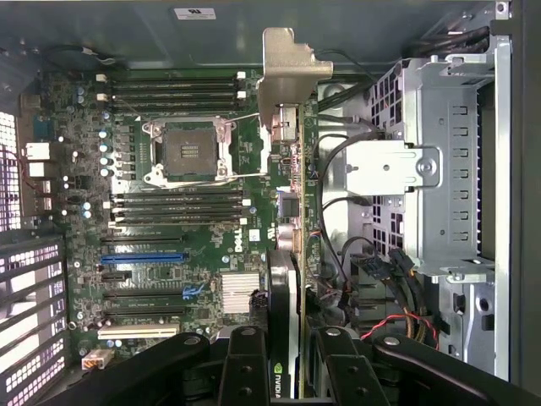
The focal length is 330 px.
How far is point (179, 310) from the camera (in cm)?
36.3
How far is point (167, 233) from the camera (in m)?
0.360
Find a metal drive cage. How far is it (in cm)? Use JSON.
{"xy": [448, 169], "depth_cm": 28.9}
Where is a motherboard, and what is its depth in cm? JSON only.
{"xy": [169, 211], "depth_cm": 35.8}
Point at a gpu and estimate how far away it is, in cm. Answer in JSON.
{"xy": [286, 288], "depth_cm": 13.3}
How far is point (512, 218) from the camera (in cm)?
22.6
